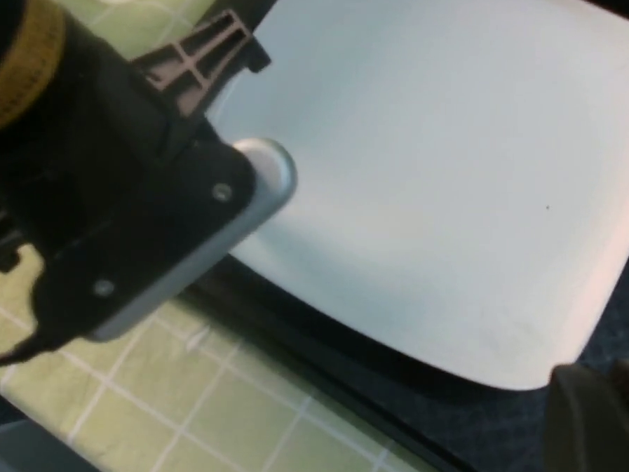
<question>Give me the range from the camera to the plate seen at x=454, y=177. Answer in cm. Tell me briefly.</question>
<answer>I'd estimate 36.7 centimetres.</answer>
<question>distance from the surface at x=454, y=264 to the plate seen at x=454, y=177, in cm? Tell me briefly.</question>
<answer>About 5.3 centimetres, straight-line.</answer>
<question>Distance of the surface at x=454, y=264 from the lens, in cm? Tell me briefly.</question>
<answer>It's roughly 35.3 centimetres from the lens.</answer>
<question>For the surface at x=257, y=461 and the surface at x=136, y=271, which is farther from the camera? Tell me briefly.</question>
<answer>The surface at x=257, y=461 is more distant.</answer>
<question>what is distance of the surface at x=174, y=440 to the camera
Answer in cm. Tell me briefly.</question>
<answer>34.4 centimetres.</answer>
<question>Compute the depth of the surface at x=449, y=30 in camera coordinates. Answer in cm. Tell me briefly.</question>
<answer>About 38.7 centimetres.</answer>
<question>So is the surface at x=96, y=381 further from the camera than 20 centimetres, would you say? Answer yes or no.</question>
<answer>Yes</answer>
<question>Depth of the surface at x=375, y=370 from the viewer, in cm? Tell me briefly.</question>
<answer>I'd say 34.1 centimetres.</answer>
